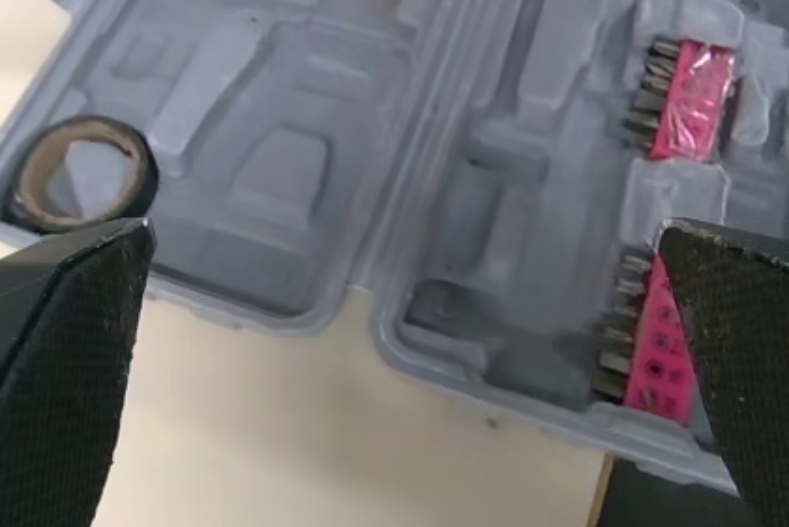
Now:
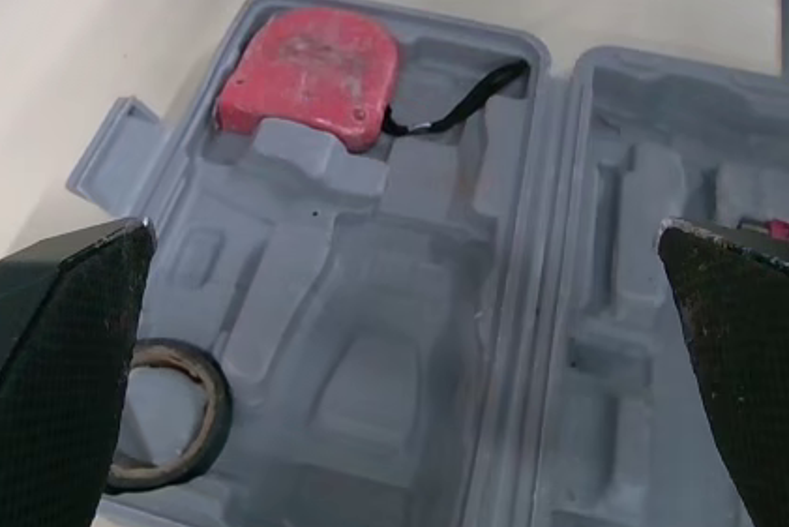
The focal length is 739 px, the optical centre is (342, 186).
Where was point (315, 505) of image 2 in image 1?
[218, 259]
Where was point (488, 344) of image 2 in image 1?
[391, 136]
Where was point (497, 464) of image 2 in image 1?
[377, 231]
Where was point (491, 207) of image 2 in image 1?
[414, 17]
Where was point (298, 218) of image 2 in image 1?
[237, 23]
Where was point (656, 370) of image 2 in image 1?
[546, 168]
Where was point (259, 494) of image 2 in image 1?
[171, 247]
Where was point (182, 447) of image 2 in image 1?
[107, 205]
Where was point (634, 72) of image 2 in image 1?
out of view
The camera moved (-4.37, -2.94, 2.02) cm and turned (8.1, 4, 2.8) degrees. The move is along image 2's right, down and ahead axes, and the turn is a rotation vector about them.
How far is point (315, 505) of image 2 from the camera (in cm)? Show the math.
Match in image 1: (218, 259)
Lens distortion: small
Corrected for the turn = (218, 259) rotated by (-8.1, -4, -2.8) degrees = (167, 376)
Parallax in x = 167 - 315 = -148 px
Pixels from centre = 167 - 342 = -175 px
Depth = (focal length · move right - pixels from centre · move ahead) / parallax = (739 · (-4.37) - (-175) · 2.02) / (-148) = (-3229.43 - (-353.5)) / (-148) = -2875.93 / (-148) = 19.4 cm
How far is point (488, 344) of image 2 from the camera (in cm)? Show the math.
Match in image 1: (391, 136)
Lens distortion: small
Corrected for the turn = (391, 136) rotated by (-8.1, -4, -2.8) degrees = (339, 240)
Parallax in x = 339 - 488 = -149 px
Pixels from centre = 339 - 342 = -3 px
Depth = (focal length · move right - pixels from centre · move ahead) / parallax = (739 · (-4.37) - (-3) · 2.02) / (-149) = (-3229.43 - (-6.06)) / (-149) = -3223.37 / (-149) = 21.6 cm
